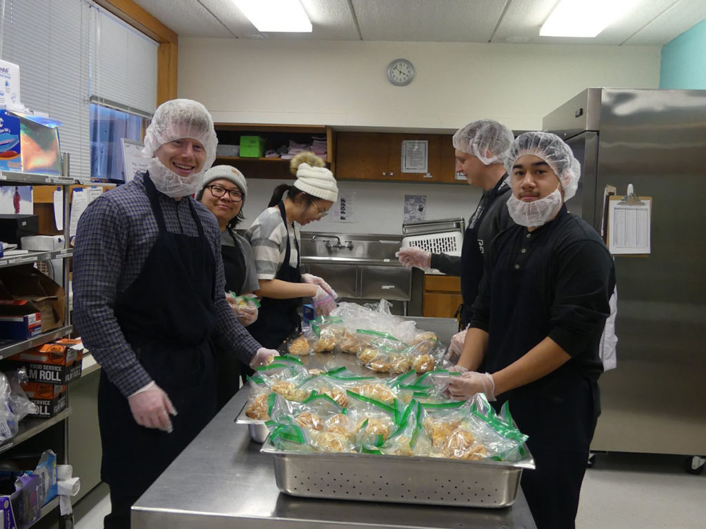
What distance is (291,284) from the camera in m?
2.43

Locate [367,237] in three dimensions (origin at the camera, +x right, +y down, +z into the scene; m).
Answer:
(0.14, -0.25, 5.47)

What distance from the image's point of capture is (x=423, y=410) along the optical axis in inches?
48.8

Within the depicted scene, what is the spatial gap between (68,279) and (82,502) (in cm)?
108

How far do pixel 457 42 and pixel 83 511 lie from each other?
4.38 m

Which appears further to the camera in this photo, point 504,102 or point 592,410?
point 504,102

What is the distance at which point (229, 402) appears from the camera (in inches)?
64.3

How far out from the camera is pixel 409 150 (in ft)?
17.5

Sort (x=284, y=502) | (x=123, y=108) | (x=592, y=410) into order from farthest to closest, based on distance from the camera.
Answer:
(x=123, y=108)
(x=592, y=410)
(x=284, y=502)

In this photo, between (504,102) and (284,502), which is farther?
(504,102)

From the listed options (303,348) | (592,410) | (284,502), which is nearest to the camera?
(284,502)

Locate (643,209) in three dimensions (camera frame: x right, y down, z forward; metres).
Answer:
(1.56, -0.30, 3.08)

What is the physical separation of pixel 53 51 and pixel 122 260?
2.69 metres

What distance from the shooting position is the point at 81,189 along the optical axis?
3287mm

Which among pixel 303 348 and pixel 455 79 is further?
pixel 455 79

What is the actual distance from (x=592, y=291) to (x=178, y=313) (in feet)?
3.64

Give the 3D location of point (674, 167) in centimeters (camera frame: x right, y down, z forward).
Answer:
(173, -53, 309)

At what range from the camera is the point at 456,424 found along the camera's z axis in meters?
1.19

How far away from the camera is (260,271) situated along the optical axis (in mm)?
2377

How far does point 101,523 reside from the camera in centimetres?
255

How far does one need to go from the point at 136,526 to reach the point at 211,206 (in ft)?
4.76

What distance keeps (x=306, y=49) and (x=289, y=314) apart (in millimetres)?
3277

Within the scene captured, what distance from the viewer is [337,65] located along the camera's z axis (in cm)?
504
